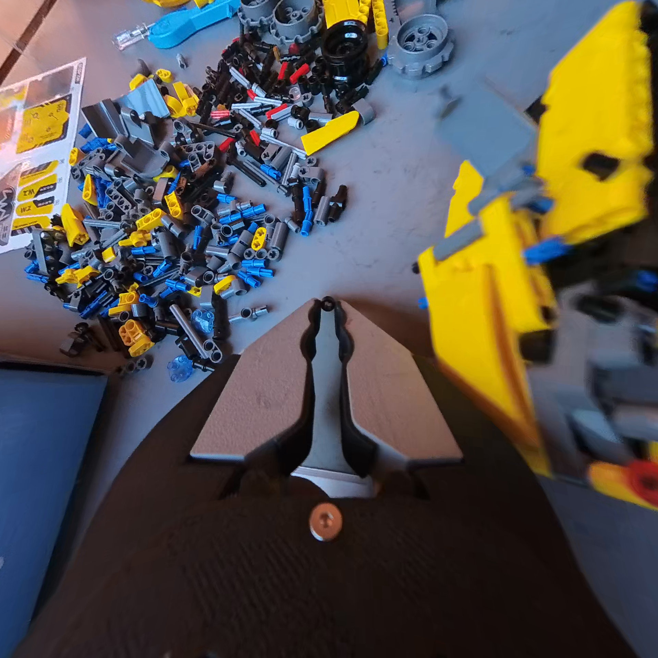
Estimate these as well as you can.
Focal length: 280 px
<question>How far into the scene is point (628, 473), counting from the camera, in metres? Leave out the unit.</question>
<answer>0.063</answer>
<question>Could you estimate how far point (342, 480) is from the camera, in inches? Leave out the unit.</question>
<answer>5.3</answer>
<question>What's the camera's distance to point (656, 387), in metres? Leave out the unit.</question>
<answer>0.059</answer>
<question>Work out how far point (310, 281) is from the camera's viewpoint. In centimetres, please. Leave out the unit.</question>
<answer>16.2</answer>
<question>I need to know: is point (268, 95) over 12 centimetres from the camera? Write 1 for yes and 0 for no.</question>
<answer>1</answer>
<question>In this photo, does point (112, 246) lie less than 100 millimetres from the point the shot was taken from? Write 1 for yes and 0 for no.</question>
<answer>0</answer>
